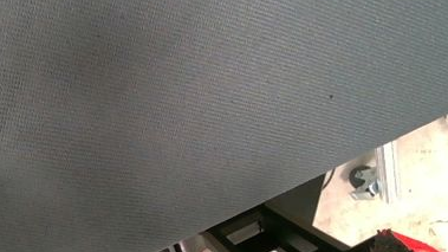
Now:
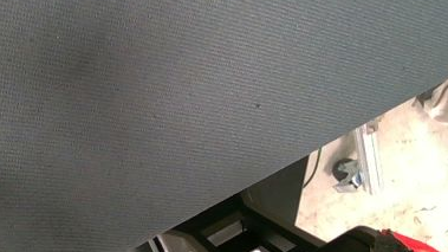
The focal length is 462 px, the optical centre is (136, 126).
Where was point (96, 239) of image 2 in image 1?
[167, 222]
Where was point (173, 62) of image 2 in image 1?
[257, 49]
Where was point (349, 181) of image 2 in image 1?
[366, 189]
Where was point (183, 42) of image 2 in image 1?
[269, 30]
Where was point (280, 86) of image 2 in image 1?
[356, 80]
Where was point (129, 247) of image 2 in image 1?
[197, 232]
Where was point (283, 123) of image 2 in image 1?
[355, 117]
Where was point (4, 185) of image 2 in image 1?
[86, 162]
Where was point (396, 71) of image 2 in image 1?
out of view
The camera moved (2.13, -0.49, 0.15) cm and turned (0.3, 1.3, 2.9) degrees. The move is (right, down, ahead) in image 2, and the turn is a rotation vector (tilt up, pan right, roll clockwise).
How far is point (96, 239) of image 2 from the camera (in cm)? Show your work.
Same point in image 1: (167, 222)
Lens distortion: small
Corrected for the turn = (167, 222) rotated by (-0.3, -1.3, -2.9) degrees = (161, 223)
Shift in x = 161 - 96 = 65 px
Pixels from centre = 161 - 136 = 25 px
Depth = (focal length * move right - pixels from centre * move ahead) / shift = (462 * 2.13 - 25 * 0.15) / 65 = (984.06 - 3.75) / 65 = 980.31 / 65 = 15.1 cm
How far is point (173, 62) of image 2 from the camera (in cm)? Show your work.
Same point in image 1: (257, 49)
Lens distortion: small
Corrected for the turn = (257, 49) rotated by (-0.3, -1.3, -2.9) degrees = (242, 46)
Shift in x = 242 - 173 = 69 px
Pixels from centre = 242 - 136 = 106 px
Depth = (focal length * move right - pixels from centre * move ahead) / shift = (462 * 2.13 - 106 * 0.15) / 69 = (984.06 - 15.9) / 69 = 968.16 / 69 = 14.0 cm
